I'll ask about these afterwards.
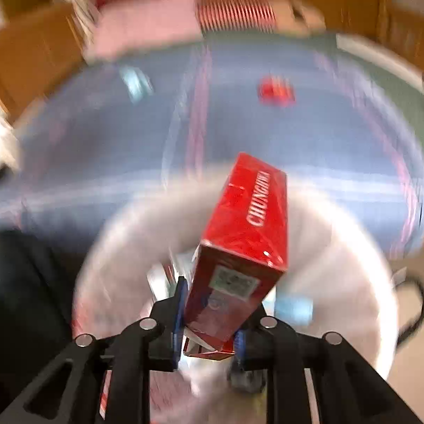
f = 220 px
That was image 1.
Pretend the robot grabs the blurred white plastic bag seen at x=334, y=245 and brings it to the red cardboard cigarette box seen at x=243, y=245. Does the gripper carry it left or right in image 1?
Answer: left
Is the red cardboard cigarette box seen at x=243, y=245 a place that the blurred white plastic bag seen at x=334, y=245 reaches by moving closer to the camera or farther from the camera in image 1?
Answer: closer
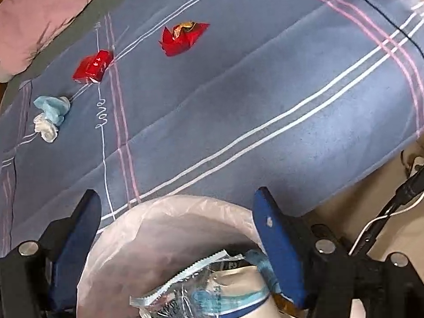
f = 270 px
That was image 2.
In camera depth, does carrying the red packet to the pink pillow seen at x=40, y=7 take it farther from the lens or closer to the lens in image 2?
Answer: farther
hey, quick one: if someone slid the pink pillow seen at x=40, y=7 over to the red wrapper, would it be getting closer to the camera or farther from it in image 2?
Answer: closer
